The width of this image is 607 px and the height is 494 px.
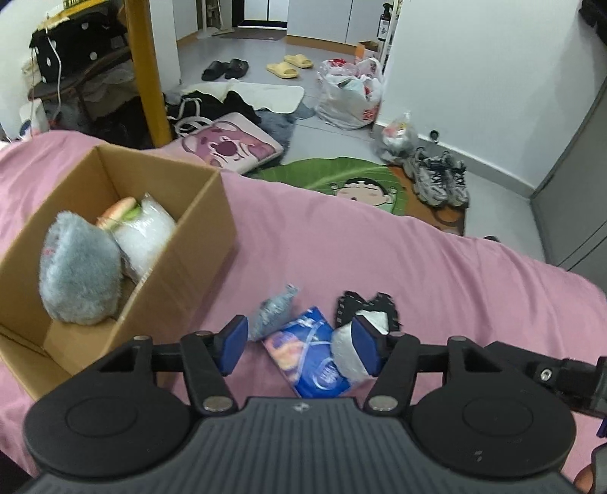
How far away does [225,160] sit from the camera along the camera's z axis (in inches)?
33.26

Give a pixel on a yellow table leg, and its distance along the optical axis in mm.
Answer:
(148, 72), 623 mm

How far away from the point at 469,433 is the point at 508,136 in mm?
1343

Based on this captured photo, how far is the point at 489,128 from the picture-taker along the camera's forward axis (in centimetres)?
92.2

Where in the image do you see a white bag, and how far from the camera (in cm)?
(146,231), 21.5 cm

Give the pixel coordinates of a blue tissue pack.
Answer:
[307, 353]

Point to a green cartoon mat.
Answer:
[341, 178]

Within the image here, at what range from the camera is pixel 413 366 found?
0.077 m

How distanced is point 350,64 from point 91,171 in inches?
48.06

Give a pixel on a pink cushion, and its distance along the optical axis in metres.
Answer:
(231, 146), 0.879 metres

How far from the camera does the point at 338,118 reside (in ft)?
3.660

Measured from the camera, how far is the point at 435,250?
0.273 meters

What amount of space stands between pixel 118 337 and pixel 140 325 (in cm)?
1.9

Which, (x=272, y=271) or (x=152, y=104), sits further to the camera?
(x=152, y=104)

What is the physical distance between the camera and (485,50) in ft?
2.190

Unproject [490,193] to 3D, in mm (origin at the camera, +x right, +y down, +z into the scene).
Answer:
(861, -274, 1048)

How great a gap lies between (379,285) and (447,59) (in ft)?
3.446

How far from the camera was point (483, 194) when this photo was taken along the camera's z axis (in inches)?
40.81

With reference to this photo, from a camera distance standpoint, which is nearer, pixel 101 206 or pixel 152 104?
pixel 101 206

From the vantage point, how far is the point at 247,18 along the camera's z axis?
6.607 ft

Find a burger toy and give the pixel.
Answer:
(117, 214)

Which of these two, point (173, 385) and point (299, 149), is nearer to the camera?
point (173, 385)

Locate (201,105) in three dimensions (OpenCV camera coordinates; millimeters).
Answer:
(-385, -582, 948)
